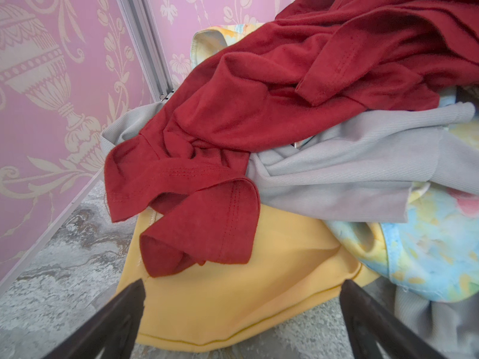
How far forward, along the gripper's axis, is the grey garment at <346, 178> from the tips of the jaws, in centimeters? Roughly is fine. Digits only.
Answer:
8
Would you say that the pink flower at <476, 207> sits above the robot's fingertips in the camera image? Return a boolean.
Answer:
true
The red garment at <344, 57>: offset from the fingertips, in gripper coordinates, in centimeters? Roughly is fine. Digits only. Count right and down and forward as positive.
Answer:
[+8, -9, +12]
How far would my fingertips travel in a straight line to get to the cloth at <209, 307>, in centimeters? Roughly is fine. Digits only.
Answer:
6
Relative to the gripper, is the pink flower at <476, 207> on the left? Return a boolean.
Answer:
false
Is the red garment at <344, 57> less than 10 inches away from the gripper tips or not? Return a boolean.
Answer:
true
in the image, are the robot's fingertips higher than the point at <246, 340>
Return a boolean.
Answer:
true
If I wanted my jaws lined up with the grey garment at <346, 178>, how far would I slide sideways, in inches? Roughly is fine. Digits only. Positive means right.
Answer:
+3
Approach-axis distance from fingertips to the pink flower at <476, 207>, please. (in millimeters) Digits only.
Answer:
54
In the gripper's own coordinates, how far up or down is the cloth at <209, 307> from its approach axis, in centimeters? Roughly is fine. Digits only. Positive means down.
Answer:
+5
